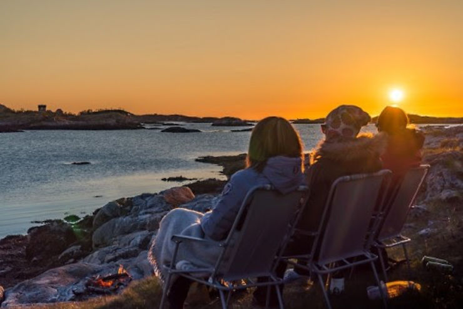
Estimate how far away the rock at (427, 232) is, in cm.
852.3
